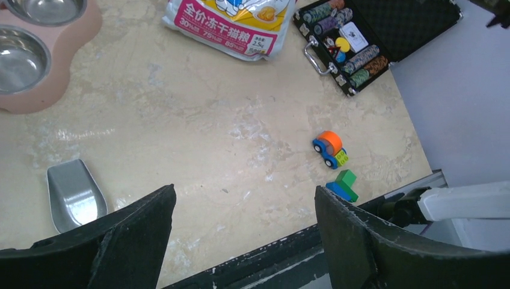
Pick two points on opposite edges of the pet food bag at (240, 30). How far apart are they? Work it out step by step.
Physical size ≈ 25.4 cm
Endpoints: (178, 30), (286, 30)
Size in the image = 286 - 178 = 108 px
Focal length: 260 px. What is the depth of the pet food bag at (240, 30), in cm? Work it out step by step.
Distance from the camera = focal length × physical size / size in the image = 260 × 25.4 / 108 = 61.1 cm
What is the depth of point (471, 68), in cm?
70.0
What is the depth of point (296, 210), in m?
0.625
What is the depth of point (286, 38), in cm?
74.8
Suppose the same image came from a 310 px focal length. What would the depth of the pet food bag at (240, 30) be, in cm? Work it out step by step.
Distance from the camera = focal length × physical size / size in the image = 310 × 25.4 / 108 = 72.9 cm
